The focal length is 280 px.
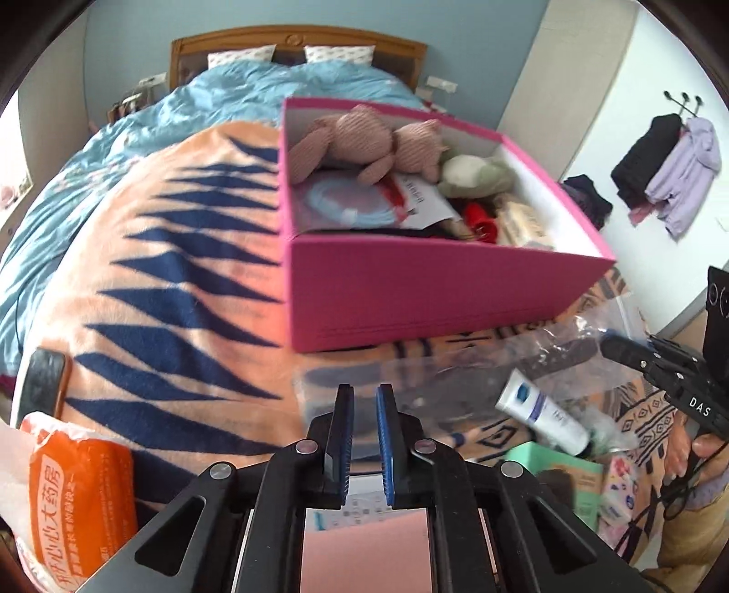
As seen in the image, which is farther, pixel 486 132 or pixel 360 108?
pixel 486 132

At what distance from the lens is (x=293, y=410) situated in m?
0.17

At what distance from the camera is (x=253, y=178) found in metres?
0.29

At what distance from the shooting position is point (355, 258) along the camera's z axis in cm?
12.2

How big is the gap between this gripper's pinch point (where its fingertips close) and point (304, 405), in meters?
0.06

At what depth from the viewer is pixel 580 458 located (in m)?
0.16

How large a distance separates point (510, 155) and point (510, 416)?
0.33 metres

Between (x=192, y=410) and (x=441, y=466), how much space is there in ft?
0.50

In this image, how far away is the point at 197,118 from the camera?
0.62 m

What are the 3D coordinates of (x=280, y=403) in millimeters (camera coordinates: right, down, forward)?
(-56, 53, 174)

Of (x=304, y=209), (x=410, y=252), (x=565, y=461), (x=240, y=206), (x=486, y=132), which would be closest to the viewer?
(x=410, y=252)

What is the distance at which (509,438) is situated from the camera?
0.627 ft

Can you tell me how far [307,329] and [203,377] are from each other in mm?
83

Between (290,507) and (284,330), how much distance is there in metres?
0.16

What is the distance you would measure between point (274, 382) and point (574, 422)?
24.1 centimetres

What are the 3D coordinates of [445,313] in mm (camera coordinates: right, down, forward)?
(55, -6, 190)

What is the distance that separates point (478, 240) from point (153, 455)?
34.3 cm

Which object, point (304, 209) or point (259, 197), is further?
point (259, 197)

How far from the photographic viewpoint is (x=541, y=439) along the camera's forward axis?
188mm

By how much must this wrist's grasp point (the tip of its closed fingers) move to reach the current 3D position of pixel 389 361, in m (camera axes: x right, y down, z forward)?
(0.017, -0.005, 0.075)

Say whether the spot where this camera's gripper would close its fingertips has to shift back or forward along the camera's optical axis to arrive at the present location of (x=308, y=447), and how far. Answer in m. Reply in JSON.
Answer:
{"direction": "back", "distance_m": 0.054}

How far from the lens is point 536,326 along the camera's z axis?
10.30 inches

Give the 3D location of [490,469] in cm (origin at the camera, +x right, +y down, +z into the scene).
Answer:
(3.6, 4.3, 6.8)

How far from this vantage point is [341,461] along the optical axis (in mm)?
73

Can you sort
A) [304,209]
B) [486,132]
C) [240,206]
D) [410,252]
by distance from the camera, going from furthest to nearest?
[486,132]
[240,206]
[304,209]
[410,252]

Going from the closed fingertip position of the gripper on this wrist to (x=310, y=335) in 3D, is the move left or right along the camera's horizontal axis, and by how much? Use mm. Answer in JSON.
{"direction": "left", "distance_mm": 35}

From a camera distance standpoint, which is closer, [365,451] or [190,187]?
[365,451]
